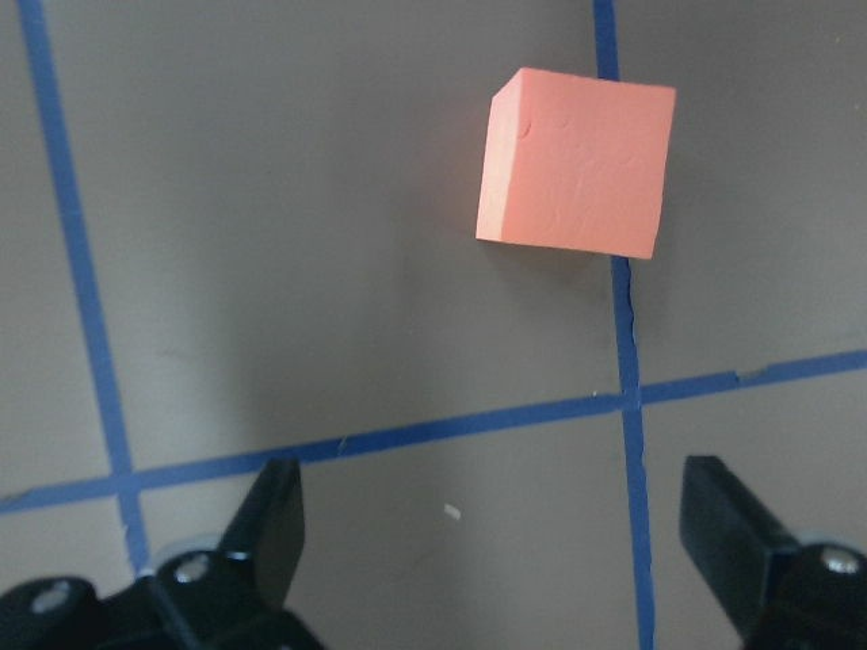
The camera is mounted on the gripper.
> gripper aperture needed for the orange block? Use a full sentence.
For the orange block, the width is 3.0 inches.
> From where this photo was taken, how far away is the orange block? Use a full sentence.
Relative to the camera, the orange block sits at a depth of 9.1 inches.
